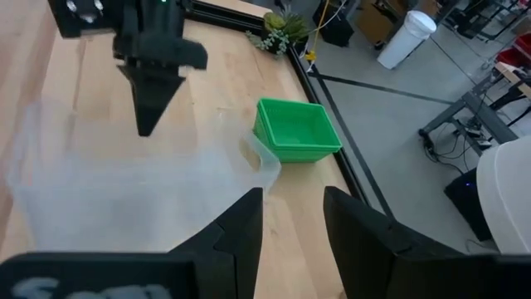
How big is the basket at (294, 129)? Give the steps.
Real size: about 16.2 cm
Edges: (254, 127), (338, 137)
Size in the image = sqrt((338 - 254)^2 + (137 - 127)^2) = 85 px
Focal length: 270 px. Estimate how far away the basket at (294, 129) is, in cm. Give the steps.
Distance = focal length * real size / size in the image = 270 * 16.2 / 85 = 51.5 cm
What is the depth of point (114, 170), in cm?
38.3
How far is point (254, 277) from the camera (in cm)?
8.3
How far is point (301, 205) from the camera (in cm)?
47.7
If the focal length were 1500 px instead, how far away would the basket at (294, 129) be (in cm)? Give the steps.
Distance = focal length * real size / size in the image = 1500 * 16.2 / 85 = 285.9 cm
